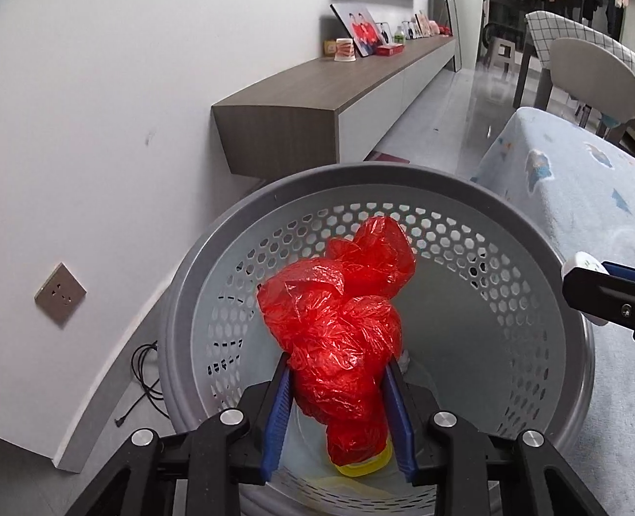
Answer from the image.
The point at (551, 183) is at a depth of 25.3 centimetres.
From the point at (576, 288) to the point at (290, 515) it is 15.5 centimetres.
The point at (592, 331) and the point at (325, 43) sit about 115.1 centimetres from each other.
